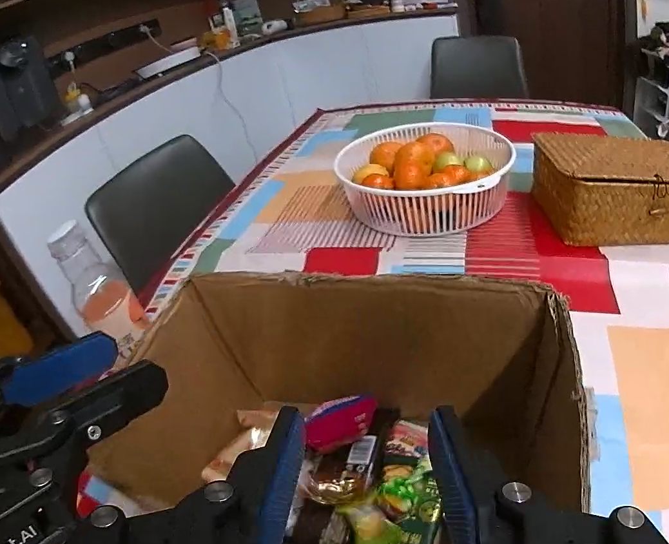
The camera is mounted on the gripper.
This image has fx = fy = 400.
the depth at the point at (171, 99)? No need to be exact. About 47 in
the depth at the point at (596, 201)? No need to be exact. About 15 in
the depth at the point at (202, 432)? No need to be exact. About 10 in
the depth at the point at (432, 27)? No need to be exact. About 61 in
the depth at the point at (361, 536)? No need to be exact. About 8 in
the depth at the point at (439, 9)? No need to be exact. About 61 in
